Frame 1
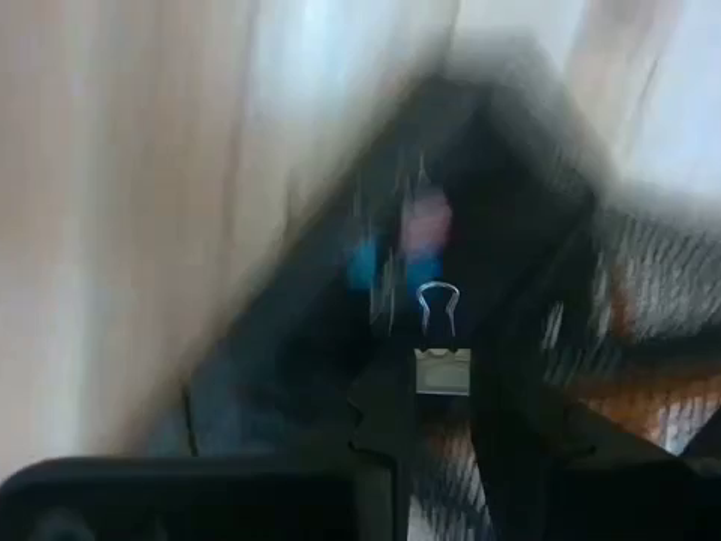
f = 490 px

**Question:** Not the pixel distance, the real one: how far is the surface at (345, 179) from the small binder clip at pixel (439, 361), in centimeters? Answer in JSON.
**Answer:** {"answer_cm": 6.8}

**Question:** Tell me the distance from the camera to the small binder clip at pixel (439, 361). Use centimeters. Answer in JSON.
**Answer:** {"answer_cm": 10.5}

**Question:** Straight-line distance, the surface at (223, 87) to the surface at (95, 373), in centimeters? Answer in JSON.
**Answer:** {"answer_cm": 8.8}

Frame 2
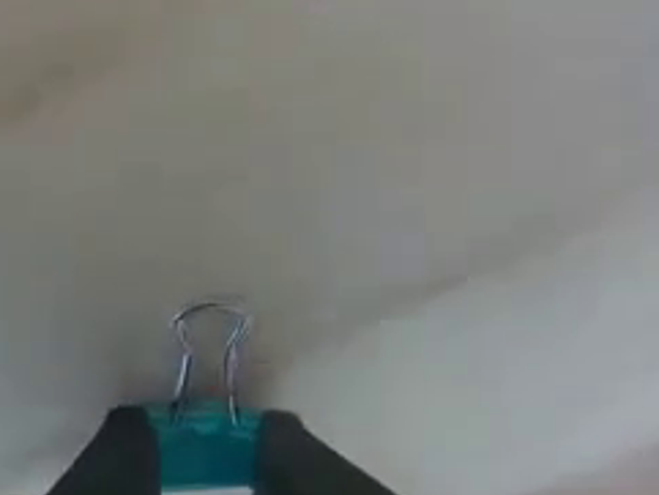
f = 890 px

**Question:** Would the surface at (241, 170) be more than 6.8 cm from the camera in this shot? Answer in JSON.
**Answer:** {"answer": true}

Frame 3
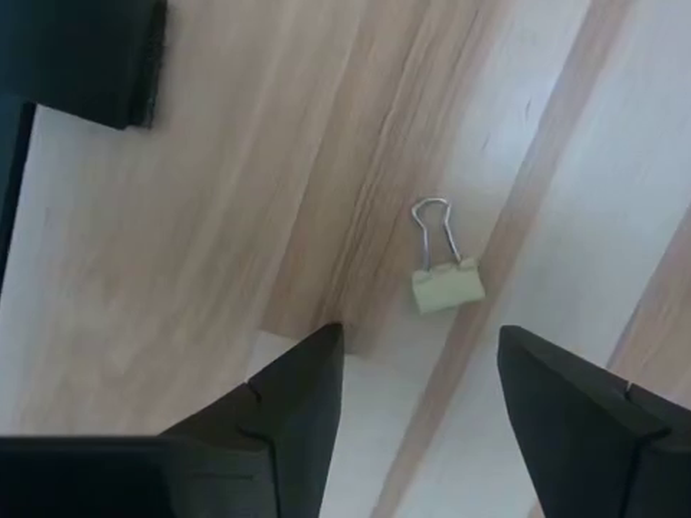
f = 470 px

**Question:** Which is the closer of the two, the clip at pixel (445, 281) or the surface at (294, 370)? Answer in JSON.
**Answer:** {"answer": "surface at (294, 370)"}

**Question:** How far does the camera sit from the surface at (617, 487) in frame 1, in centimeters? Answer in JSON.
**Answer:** {"answer_cm": 4.5}

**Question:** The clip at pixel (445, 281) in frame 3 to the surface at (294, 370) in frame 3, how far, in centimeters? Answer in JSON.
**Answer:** {"answer_cm": 4.2}

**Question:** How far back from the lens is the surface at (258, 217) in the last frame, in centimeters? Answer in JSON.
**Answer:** {"answer_cm": 10.0}

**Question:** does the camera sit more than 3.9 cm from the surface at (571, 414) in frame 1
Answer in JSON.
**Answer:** {"answer": true}

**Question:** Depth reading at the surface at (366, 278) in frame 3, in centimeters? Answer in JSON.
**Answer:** {"answer_cm": 10.4}

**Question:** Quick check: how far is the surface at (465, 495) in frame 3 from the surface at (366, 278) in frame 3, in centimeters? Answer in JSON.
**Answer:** {"answer_cm": 6.7}

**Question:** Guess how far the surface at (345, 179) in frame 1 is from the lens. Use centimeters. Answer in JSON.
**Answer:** {"answer_cm": 14.9}

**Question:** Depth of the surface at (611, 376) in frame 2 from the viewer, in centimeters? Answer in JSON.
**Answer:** {"answer_cm": 12.9}

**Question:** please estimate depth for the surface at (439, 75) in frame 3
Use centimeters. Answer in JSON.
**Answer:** {"answer_cm": 9.4}

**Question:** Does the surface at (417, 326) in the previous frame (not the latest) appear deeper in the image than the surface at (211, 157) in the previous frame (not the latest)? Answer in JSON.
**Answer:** {"answer": true}

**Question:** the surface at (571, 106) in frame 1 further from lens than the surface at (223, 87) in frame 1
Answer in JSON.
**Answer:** {"answer": true}

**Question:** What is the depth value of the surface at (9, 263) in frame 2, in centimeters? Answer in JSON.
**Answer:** {"answer_cm": 8.9}

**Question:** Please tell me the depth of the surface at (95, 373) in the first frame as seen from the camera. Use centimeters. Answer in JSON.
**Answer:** {"answer_cm": 14.4}

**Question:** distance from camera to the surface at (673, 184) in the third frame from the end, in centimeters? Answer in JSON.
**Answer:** {"answer_cm": 19.9}

